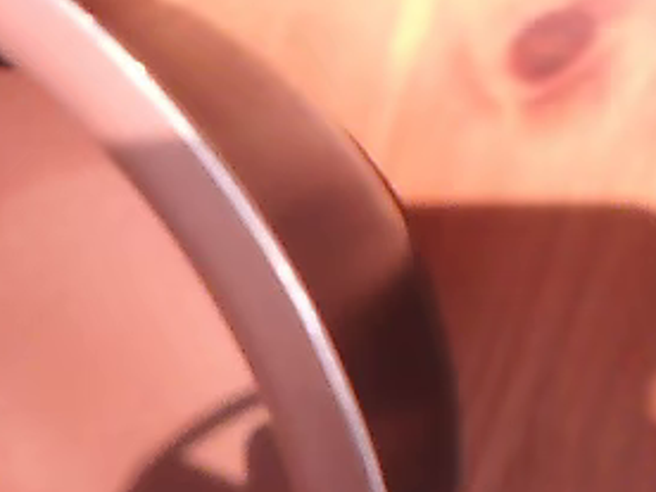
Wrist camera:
[request] I'd like the distance from the camera to the spot at pixel (502,13). Measure in centimeters. No need to be exact. Don't use digits.
[reply] twenty centimetres
[request] Check: the spot at pixel (421,103) nearer than 40 centimetres to camera? (Y/N)
[reply] Y
[request] Camera-to-spot at pixel (609,329) range, in centimeters? No need to be exact. Don't use digits.
[reply] twenty centimetres
[request] Work out how far the spot at pixel (647,70) is from the camera's viewpoint. Measure in centimeters. No need to be exact. Don't use digits.
[reply] nineteen centimetres
[request] Give me the depth of the spot at pixel (440,226). Measure in centimeters. No need to be exact. Don't use digits.
[reply] twenty-one centimetres
[request] What depth would a depth sensor at the camera report for the spot at pixel (398,17), in centimeters? No need to be exact. Don't use digits.
[reply] twenty centimetres
[request] does the camera sit more than 40 centimetres from the spot at pixel (471,46)
(Y/N)
[reply] N
[request] Length of the straight line joining the spot at pixel (502,13) and the spot at pixel (647,70), in centimeters? No need to be exact. Don't use digits.
[reply] three centimetres
